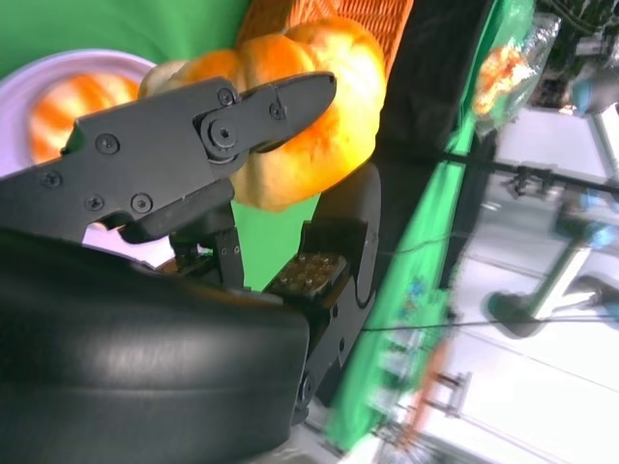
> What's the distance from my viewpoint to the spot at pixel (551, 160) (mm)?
About 1684 mm.
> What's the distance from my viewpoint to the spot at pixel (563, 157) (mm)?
About 1664 mm.
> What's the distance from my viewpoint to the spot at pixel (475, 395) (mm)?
About 1796 mm.
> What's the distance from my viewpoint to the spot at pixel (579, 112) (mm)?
About 1241 mm.
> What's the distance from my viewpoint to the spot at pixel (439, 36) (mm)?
About 834 mm.
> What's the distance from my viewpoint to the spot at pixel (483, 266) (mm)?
About 1820 mm.
